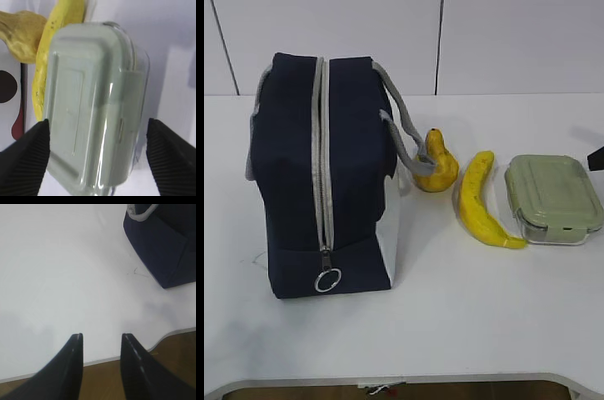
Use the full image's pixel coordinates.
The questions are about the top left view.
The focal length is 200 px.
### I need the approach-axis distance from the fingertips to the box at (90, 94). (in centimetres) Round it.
4 cm

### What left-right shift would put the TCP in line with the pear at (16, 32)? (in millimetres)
left by 103 mm

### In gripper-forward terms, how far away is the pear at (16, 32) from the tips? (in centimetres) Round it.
18 cm

